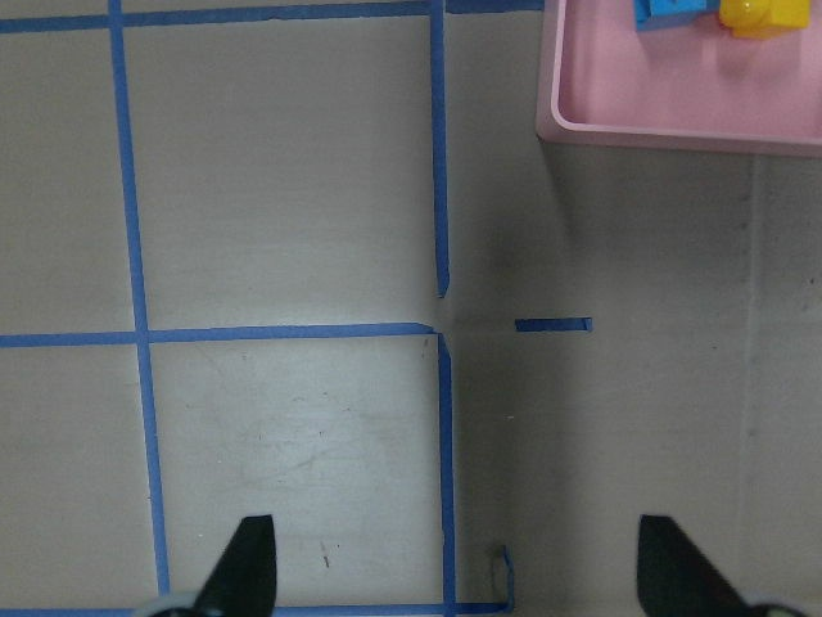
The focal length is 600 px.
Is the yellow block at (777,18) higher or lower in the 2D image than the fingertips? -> The yellow block at (777,18) is higher in the 2D image.
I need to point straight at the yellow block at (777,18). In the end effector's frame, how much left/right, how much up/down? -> Move the gripper 0.231 metres to the right and 0.227 metres up.
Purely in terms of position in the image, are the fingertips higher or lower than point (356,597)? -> The fingertips are higher in the image.
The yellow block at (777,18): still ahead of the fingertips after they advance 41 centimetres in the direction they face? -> no
